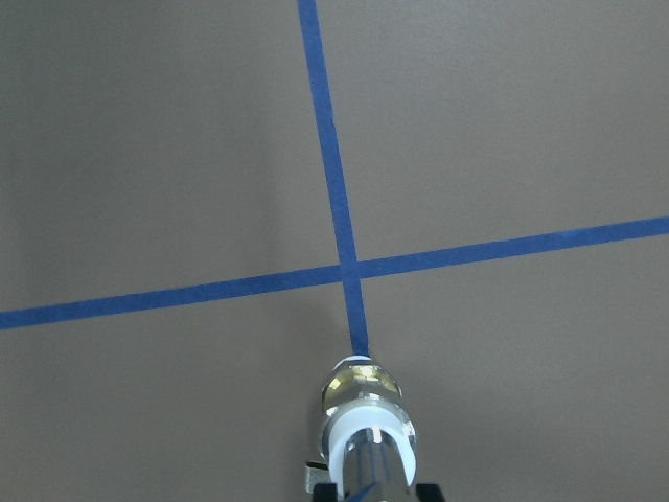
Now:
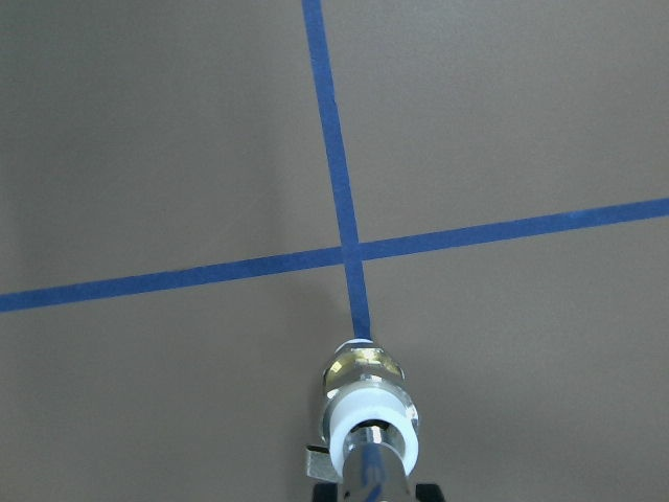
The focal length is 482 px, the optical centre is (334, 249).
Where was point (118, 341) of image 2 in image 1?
[119, 358]
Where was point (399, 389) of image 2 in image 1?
[397, 407]
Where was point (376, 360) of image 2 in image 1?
[374, 377]
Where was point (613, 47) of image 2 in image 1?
[602, 72]
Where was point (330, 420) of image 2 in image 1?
[330, 438]
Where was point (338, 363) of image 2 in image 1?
[336, 380]
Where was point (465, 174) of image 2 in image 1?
[460, 194]
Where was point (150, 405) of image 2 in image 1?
[150, 421]
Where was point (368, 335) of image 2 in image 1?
[366, 352]
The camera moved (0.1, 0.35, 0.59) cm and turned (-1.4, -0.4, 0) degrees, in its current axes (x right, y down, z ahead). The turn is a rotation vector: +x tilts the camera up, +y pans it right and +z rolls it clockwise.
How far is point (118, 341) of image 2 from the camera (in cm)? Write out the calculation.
Match in image 1: (119, 358)
Lens distortion: small
With the camera's turn undone = (119, 358) rotated by (1.4, 0.4, 0) degrees = (124, 345)
Parallax in x = 124 - 118 = 6 px, too small to triangulate
Depth ≈ 27.0 cm
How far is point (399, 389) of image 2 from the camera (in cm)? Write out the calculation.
Match in image 1: (397, 407)
Lens distortion: small
With the camera's turn undone = (397, 407) rotated by (1.4, 0.4, 0) degrees = (400, 394)
Parallax in y = 394 - 389 = 5 px, too small to triangulate
Depth ≈ 21.7 cm
